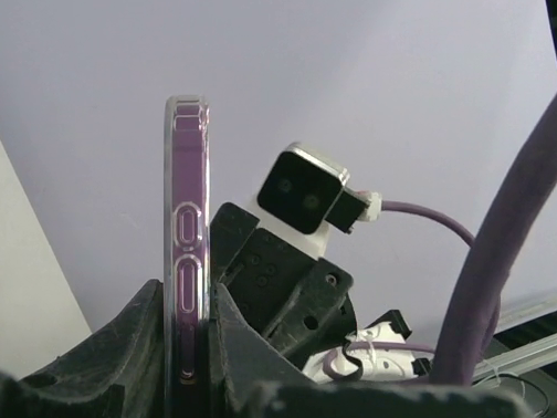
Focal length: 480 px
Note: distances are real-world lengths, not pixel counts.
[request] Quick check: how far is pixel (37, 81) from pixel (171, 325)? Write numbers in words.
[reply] Seventy-five centimetres
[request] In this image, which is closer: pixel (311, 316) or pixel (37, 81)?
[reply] Pixel (311, 316)
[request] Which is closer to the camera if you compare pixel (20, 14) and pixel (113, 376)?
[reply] Pixel (113, 376)
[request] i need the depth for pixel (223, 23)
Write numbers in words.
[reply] Seventy-seven centimetres
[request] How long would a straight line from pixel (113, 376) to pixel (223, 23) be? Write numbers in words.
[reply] Seventy-seven centimetres
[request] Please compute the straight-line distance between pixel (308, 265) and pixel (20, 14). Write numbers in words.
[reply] Seventy centimetres
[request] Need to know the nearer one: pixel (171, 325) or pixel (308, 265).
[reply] Pixel (171, 325)
